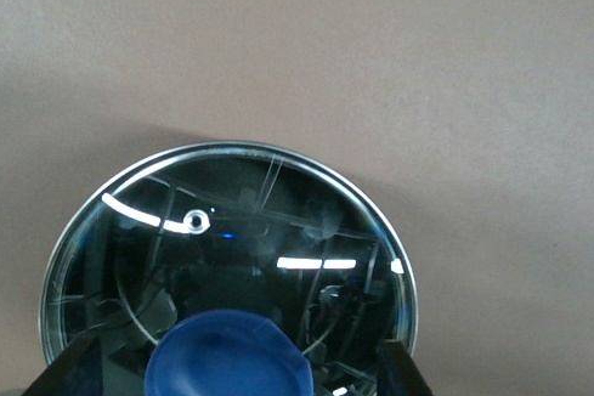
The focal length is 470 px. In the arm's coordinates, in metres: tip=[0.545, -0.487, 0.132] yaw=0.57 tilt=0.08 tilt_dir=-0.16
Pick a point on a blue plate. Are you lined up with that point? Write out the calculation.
Blue plate: at (230, 377)
Where the gripper would land: (240, 359)
Error right in the image ≈ -0.004 m
Error up in the image ≈ -0.007 m
Image right, in the arm's axes = (cos(yaw), sin(yaw)) = (cos(0.57), sin(0.57)) = (0.842, 0.540)
Image up, in the arm's axes = (-sin(yaw), cos(yaw)) = (-0.540, 0.842)
Move = error right · image right + error up · image up = -0.004 · (0.842, 0.540) + (-0.007) · (-0.540, 0.842) = (0.000, -0.008) m
New position = tip + move = (0.545, -0.487) + (0.000, -0.008) = (0.545, -0.495) m
Length of the move = √(0.000² + (-0.008)²) = 0.008 m
Lined up (within 0.02 m)? 0.008 < 0.02, so yes
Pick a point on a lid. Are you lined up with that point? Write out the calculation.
Lid: at (208, 226)
Where the gripper would land: (240, 359)
Error right in the image ≈ -0.016 m
Error up in the image ≈ 0.033 m
Image right, in the arm's axes = (cos(yaw), sin(yaw)) = (cos(0.57), sin(0.57)) = (0.842, 0.540)
Image up, in the arm's axes = (-sin(yaw), cos(yaw)) = (-0.540, 0.842)
Move = error right · image right + error up · image up = -0.016 · (0.842, 0.540) + 0.033 · (-0.540, 0.842) = (-0.031, 0.019) m
New position = tip + move = (0.545, -0.487) + (-0.031, 0.019) = (0.514, -0.468) m
Length of the move = √((-0.031)² + 0.019²) = 0.036 m
Lined up (within 0.02 m)? 0.036 ≥ 0.02, so no
